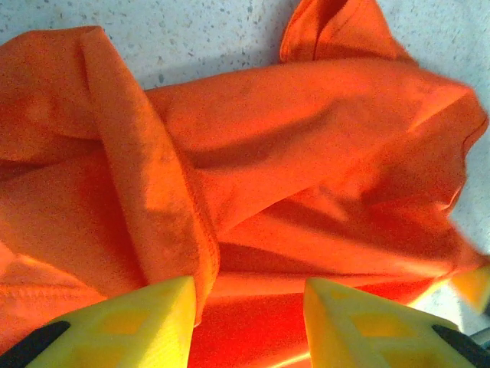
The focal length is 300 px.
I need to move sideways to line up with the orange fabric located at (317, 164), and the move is 4.9 cm right.
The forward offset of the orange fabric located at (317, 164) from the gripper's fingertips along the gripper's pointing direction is 13.3 cm.
